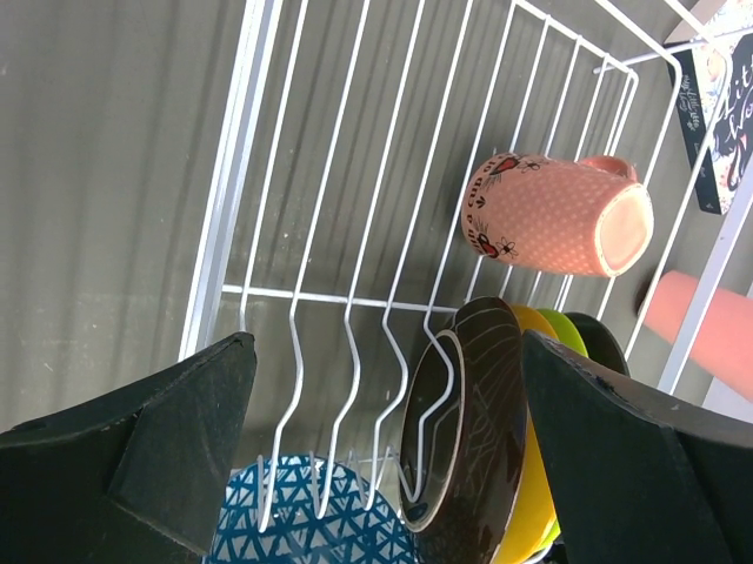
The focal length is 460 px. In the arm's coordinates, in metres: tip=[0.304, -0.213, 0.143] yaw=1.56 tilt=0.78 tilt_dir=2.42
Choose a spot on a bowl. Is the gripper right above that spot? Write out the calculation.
Bowl: at (354, 535)
Spot straight below the gripper: (264, 260)
Error right in the picture ≈ 0.025 m
Error up in the picture ≈ -0.166 m
Picture right, in the arm's axes = (cos(yaw), sin(yaw)) = (cos(1.56), sin(1.56)) = (0.011, 1.000)
Picture up, in the arm's axes = (-sin(yaw), cos(yaw)) = (-1.000, 0.011)
Move = error right * picture right + error up * picture up = 0.025 * (0.011, 1.000) + (-0.166) * (-1.000, 0.011) = (0.166, 0.023) m
Goal = tip + move = (0.304, -0.213) + (0.166, 0.023) = (0.470, -0.190) m
Distance to move = sqrt(0.166^2 + 0.023^2) = 0.168 m
Lined up (within 0.02 m)? 0.168 >= 0.02, so no
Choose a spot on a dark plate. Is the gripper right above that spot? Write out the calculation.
Dark plate: at (474, 443)
Spot straight below the gripper: (264, 260)
Error right in the picture ≈ 0.054 m
Error up in the picture ≈ -0.069 m
Picture right, in the arm's axes = (cos(yaw), sin(yaw)) = (cos(1.56), sin(1.56)) = (0.011, 1.000)
Picture up, in the arm's axes = (-sin(yaw), cos(yaw)) = (-1.000, 0.011)
Move = error right * picture right + error up * picture up = 0.054 * (0.011, 1.000) + (-0.069) * (-1.000, 0.011) = (0.070, 0.053) m
Goal = tip + move = (0.304, -0.213) + (0.070, 0.053) = (0.374, -0.160) m
Distance to move = sqrt(0.070^2 + 0.053^2) = 0.088 m
Lined up (within 0.02 m)? 0.088 >= 0.02, so no
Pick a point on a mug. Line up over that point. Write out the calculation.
Mug: at (547, 214)
Spot straight below the gripper: (264, 260)
Error right in the picture ≈ 0.123 m
Error up in the picture ≈ 0.024 m
Picture right, in the arm's axes = (cos(yaw), sin(yaw)) = (cos(1.56), sin(1.56)) = (0.011, 1.000)
Picture up, in the arm's axes = (-sin(yaw), cos(yaw)) = (-1.000, 0.011)
Move = error right * picture right + error up * picture up = 0.123 * (0.011, 1.000) + 0.024 * (-1.000, 0.011) = (-0.023, 0.123) m
Goal = tip + move = (0.304, -0.213) + (-0.023, 0.123) = (0.281, -0.090) m
Distance to move = sqrt((-0.023)^2 + 0.123^2) = 0.125 m
Lined up before moving (within 0.02 m)? 0.125 >= 0.02, so no
